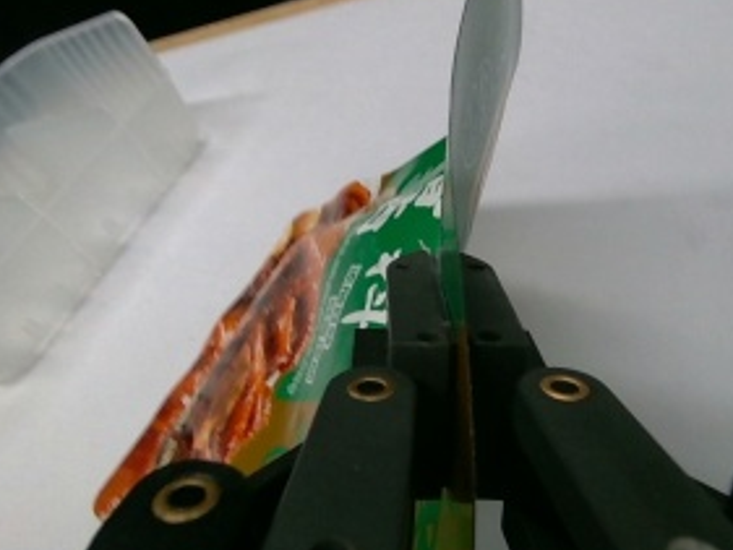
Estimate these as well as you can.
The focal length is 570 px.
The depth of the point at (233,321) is 255 mm.
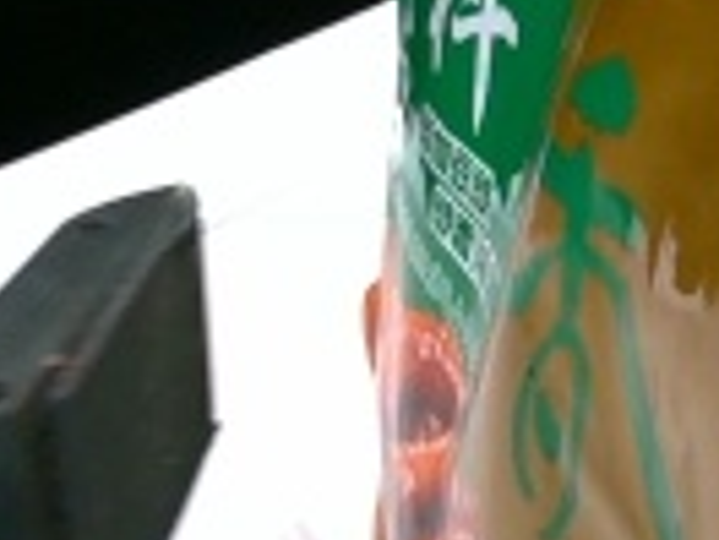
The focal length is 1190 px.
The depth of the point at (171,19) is 1149 mm.
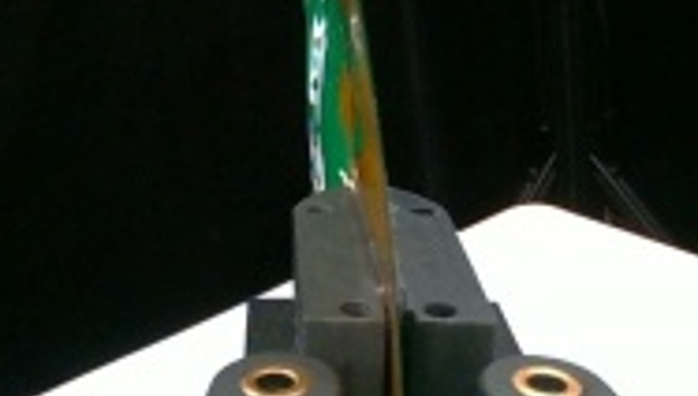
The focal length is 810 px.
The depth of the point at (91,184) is 1085 mm.
